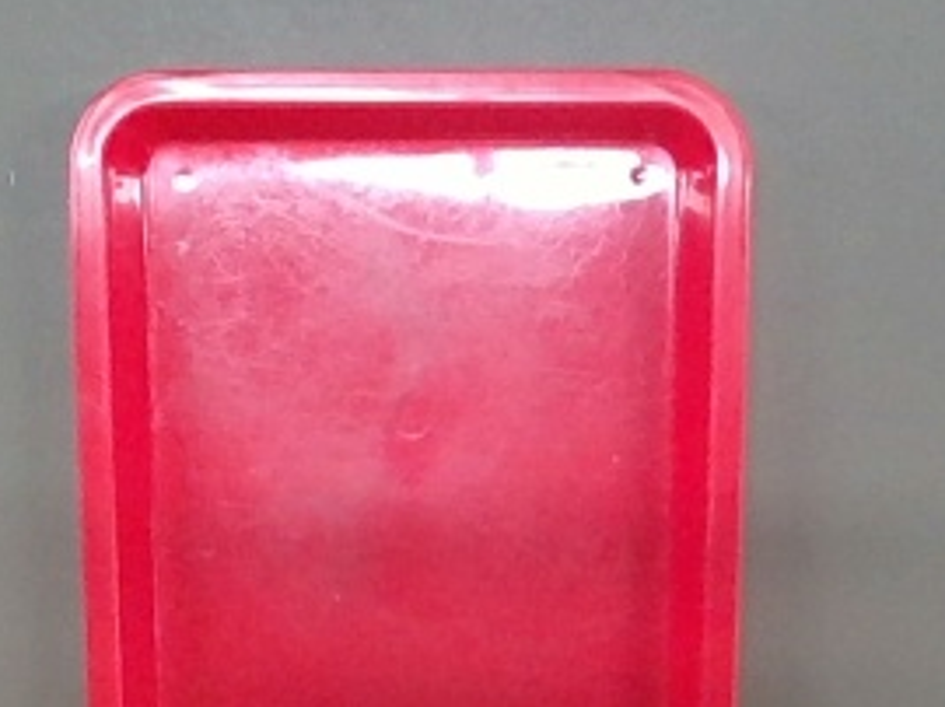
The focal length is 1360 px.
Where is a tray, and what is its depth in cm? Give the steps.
Pixel: (411, 327)
Endpoints: (82, 481), (740, 481)
Span in pixels = 740 - 82 = 658 px
True span ≈ 26.2 cm
Depth = focal length · true span / span in pixels = 1360 · 26.2 / 658 = 54.2 cm
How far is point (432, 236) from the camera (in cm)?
55.6
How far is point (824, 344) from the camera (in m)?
0.56
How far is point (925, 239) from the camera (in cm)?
55.7
